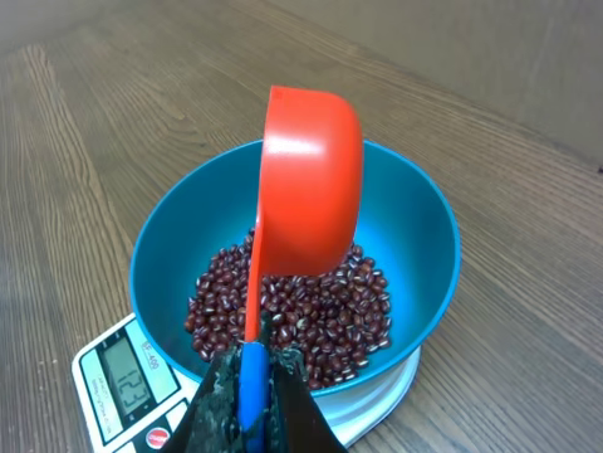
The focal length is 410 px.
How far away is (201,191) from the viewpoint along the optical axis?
263 mm

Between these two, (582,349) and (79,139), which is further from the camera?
(79,139)

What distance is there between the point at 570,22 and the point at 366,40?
26.4 centimetres

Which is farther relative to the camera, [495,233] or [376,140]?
[376,140]

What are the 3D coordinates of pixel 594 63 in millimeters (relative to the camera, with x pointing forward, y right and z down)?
(333, 225, -126)

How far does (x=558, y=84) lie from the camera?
1.194 feet

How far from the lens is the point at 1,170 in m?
0.470

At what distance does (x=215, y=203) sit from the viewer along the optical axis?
0.273 meters

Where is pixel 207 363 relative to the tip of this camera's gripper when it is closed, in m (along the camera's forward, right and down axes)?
(0.123, -0.042, 0.040)

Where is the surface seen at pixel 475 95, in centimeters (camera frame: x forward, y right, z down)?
(44.2, 18.1, -13.8)

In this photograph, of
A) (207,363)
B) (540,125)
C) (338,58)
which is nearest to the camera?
(207,363)

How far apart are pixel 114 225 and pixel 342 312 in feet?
0.836

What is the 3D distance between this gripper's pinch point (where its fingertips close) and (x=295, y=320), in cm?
13.8

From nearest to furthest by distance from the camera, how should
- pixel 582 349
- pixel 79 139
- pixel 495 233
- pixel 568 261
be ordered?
pixel 582 349 < pixel 568 261 < pixel 495 233 < pixel 79 139

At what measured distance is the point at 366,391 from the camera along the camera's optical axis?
21.3 cm

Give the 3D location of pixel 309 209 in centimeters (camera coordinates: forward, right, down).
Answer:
(11.1, 0.2, -0.5)

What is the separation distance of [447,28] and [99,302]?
0.427m

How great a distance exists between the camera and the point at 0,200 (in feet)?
1.407

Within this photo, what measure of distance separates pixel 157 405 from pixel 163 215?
4.58 inches

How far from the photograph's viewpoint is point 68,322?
312 mm

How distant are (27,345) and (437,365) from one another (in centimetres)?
30.4

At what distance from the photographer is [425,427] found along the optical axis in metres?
0.243

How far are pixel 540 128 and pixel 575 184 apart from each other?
0.070 m

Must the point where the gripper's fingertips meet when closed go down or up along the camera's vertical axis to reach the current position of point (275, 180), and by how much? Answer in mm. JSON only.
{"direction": "up", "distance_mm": 47}

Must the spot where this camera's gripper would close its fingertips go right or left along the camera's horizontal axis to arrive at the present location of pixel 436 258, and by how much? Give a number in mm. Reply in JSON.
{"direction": "right", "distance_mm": 76}

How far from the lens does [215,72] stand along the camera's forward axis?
1.865 ft

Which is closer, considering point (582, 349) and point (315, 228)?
point (315, 228)
